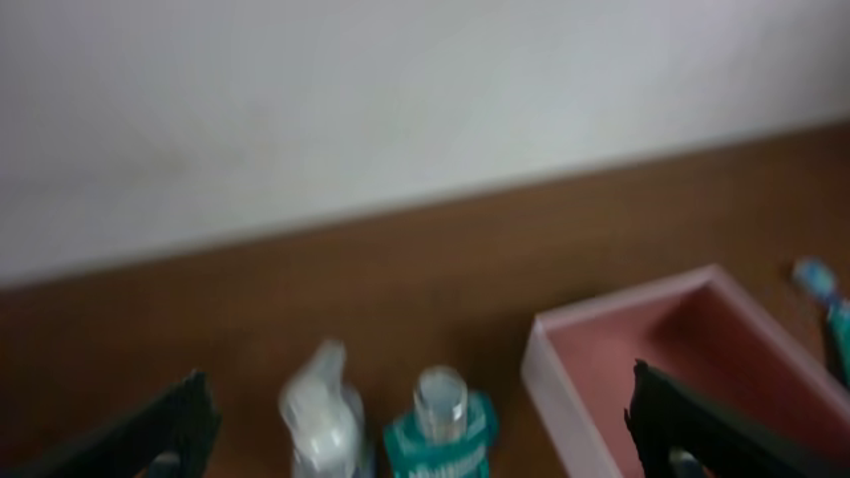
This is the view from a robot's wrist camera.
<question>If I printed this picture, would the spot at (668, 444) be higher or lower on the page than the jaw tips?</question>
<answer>lower</answer>
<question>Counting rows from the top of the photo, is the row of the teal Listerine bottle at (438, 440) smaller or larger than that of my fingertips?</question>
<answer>larger</answer>
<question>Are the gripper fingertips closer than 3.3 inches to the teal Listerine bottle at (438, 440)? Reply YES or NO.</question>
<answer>NO</answer>
